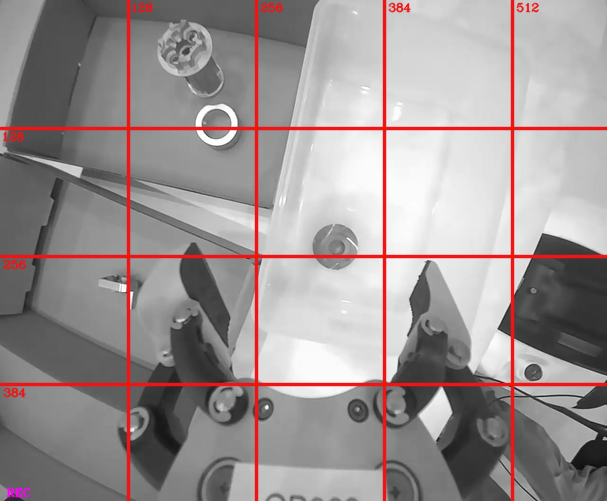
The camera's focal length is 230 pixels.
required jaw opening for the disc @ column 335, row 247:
5.3 cm.
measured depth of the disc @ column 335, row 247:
26.8 cm.
